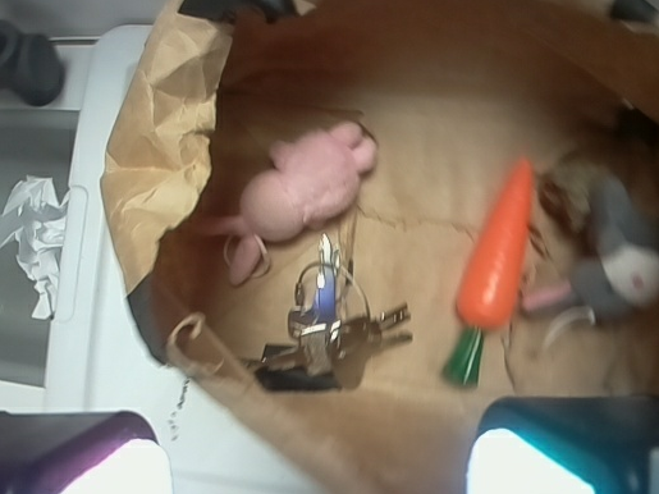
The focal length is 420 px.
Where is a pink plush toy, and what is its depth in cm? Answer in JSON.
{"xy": [312, 187], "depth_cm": 21.1}
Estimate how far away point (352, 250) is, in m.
0.242
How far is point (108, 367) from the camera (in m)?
0.252
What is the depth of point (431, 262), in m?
0.244
